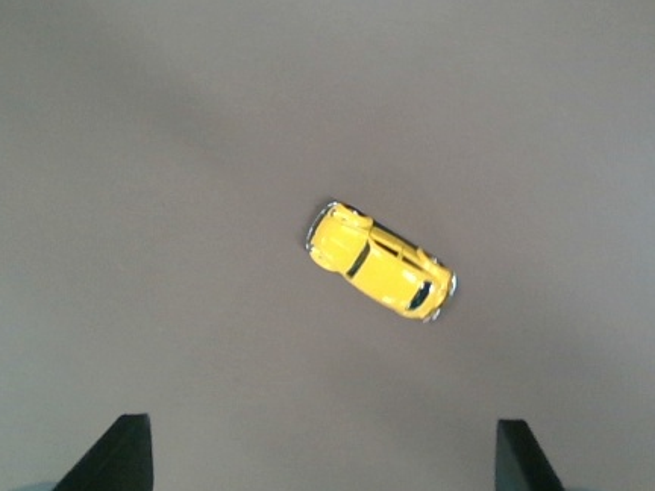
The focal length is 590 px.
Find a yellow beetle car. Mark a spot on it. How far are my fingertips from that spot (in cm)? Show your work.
Where the fingertips would meet: pixel (329, 431), depth ≈ 16.4 cm
Yellow beetle car: pixel (349, 244), depth ≈ 40.6 cm
Forward = object depth - fingertip depth = 40.6 - 16.4 = 24.2 cm
Right of the fingertips ≈ -0.2 cm
Down from the fingertips ≈ -4.1 cm
Straight-line distance = √(forward² + right² + down²) = √(24.2² + (-0.2)² + (-4.1)²) = 24.5 cm
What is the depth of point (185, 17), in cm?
41.1
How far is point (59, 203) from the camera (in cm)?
45.1
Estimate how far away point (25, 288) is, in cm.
47.0
